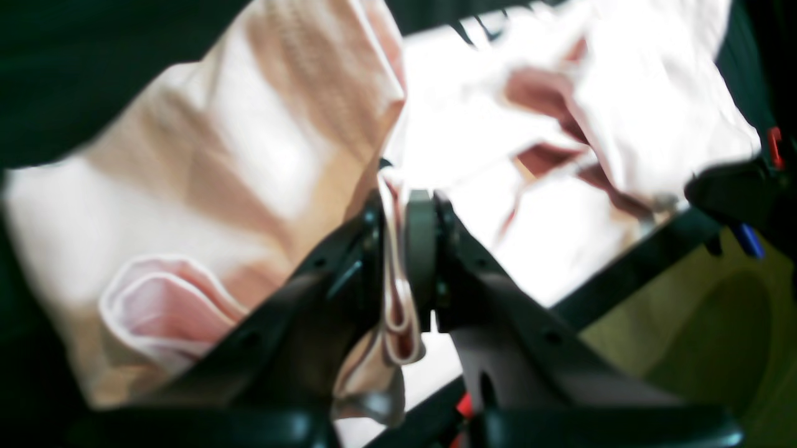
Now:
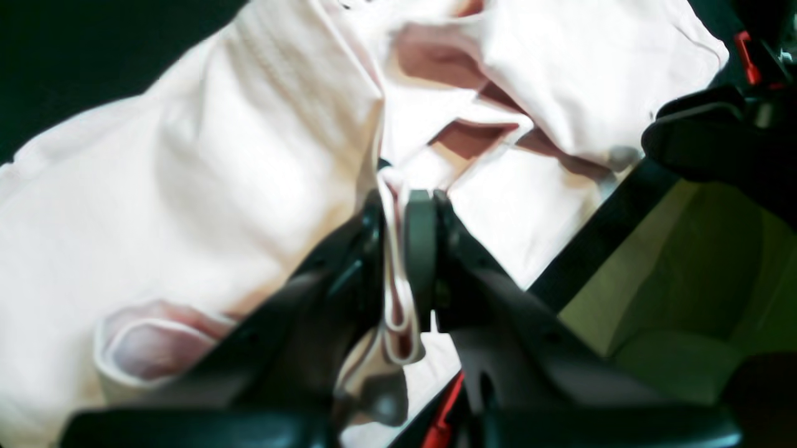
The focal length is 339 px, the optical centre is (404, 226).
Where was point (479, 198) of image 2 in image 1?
[541, 209]
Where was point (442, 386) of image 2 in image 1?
hidden
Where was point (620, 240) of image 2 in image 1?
[650, 275]
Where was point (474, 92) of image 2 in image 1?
[558, 124]
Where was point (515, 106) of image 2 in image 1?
[582, 142]
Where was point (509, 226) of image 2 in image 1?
[561, 237]
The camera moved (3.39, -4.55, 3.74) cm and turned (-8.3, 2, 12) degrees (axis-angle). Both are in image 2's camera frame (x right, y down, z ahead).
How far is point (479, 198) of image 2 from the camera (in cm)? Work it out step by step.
In image 1: (541, 209)
Lens distortion: small
With the camera's turn undone = (541, 209) rotated by (8.3, -2, -12) degrees = (519, 133)
Shift in y = 133 - 198 = -65 px
Pixels from centre = 133 - 226 = -93 px
Depth = (focal length · move down - pixels from centre · move ahead) / shift = (339 · (-4.55) - (-93) · 3.74) / (-65) = (-1542.45 - (-347.82)) / (-65) = -1194.63 / (-65) = 18.4 cm
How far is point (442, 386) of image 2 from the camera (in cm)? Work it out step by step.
In image 1: hidden, so can't triangulate
Estimated depth ≈ 16.0 cm
